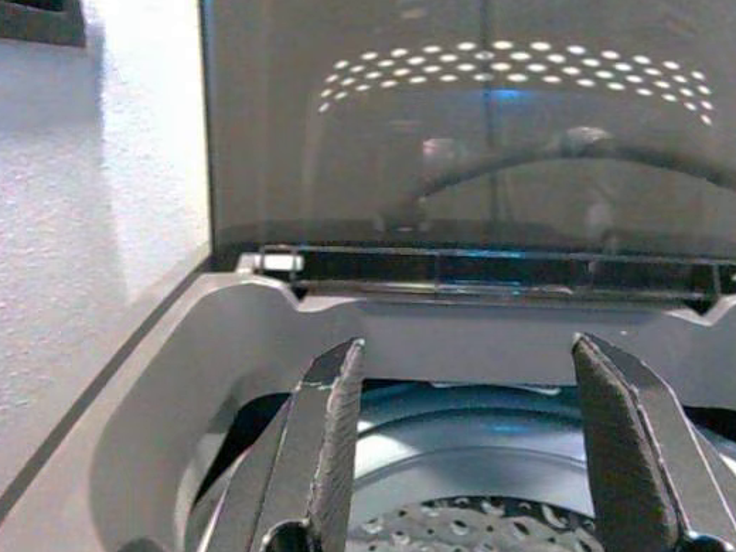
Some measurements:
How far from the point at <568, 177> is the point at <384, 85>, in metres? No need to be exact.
~0.15m
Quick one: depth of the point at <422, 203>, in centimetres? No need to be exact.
~42cm
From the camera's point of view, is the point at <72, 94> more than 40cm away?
yes
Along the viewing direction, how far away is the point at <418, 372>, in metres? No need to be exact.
~0.43m
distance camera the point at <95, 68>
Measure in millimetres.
~545mm
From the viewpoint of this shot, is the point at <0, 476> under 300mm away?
yes
